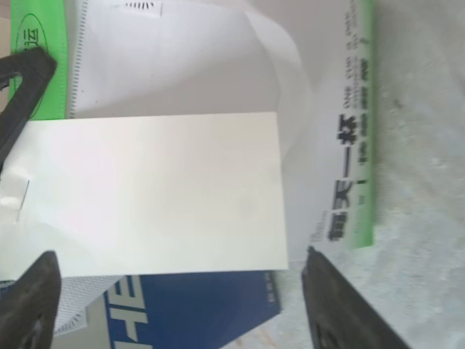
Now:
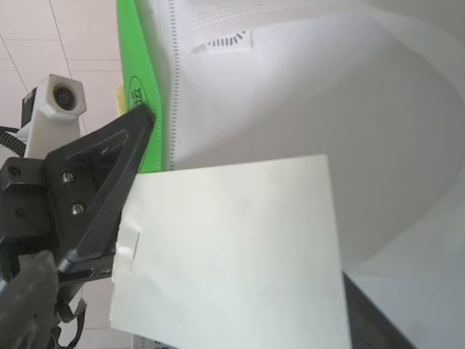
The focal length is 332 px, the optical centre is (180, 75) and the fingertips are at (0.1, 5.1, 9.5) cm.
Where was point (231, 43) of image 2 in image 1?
[142, 7]
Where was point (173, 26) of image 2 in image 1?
out of view
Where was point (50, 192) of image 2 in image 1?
out of view
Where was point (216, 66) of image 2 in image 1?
[124, 25]
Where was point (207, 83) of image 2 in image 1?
[113, 40]
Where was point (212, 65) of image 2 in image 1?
[120, 23]
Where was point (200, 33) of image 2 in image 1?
out of view
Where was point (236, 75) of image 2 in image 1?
[141, 38]
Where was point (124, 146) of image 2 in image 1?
[14, 90]
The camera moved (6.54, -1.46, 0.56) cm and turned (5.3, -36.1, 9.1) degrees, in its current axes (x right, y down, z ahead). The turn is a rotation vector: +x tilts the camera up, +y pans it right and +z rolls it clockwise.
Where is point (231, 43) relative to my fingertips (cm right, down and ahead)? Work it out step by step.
In image 1: (142, 7)
Lens distortion: small
Without the rotation = (142, 7) rotated by (-5.3, 36.1, -9.1) degrees = (356, 22)
Disparity in x = 356 - 231 = 125 px
Pixels from centre = 356 - 180 = 176 px
Depth = (focal length * move right - pixels from centre * move ahead) / disparity = (332 * 6.54 - 176 * 0.56) / 125 = (2171.28 - 98.56) / 125 = 2072.72 / 125 = 16.6 cm
Right of the camera = (x - centre x) * depth / focal length = (231 - 180) * 16.6 / 332 = 2.6 cm
Down from the camera = (y - centre y) * depth / focal length = (43 - 75) * 16.6 / 332 = -1.6 cm
Offset = (right, down, depth) - fingertips = (2.6, -1.6, 16.6) - (0.1, 5.1, 9.5) = (2.5, -6.7, 7.1) cm
Is that point where the fingertips would close? no
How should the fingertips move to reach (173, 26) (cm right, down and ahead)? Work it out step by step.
In image 1: out of view, so can't triangulate
Estimated depth ~ 17.7 cm
Right of the camera ~ -0.4 cm
Down from the camera ~ -2.4 cm
Offset = (right, down, depth) - fingertips = (-0.4, -2.4, 17.7) - (0.1, 5.1, 9.5) = (-0.5, -7.5, 8.2) cm
Is that point where the fingertips would close? no
